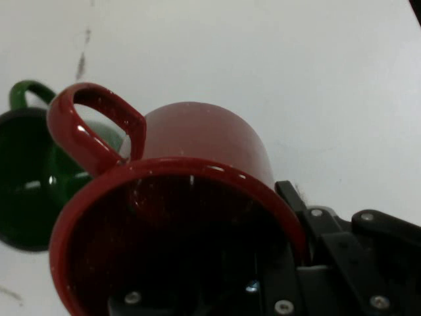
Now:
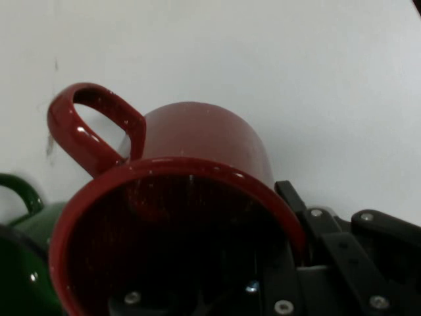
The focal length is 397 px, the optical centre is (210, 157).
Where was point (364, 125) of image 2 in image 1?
[346, 66]
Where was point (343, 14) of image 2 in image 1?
out of view
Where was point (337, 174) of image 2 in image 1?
[321, 107]
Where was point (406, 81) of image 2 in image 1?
[381, 32]
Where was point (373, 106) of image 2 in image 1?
[353, 51]
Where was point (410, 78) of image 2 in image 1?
[384, 29]
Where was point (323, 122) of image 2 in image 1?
[313, 62]
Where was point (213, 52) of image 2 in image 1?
out of view
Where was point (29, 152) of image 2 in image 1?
[62, 78]
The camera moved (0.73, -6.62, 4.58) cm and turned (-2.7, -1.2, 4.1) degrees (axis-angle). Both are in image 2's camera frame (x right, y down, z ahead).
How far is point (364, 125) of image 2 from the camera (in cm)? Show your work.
In image 1: (346, 66)
Lens distortion: small
Corrected for the turn = (346, 66) rotated by (2.7, 1.2, -4.1) degrees = (349, 35)
Parallax in y = 35 - 125 = -90 px
Pixels from centre = 35 - 157 = -122 px
Depth = (focal length * move down - pixels from centre * move ahead) / parallax = (397 * (-6.62) - (-122) * 4.58) / (-90) = (-2628.14 - (-558.76)) / (-90) = -2069.38 / (-90) = 23.0 cm
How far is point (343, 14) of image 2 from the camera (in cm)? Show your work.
In image 1: out of view, so can't triangulate
Depth by eye ≈ 22.7 cm
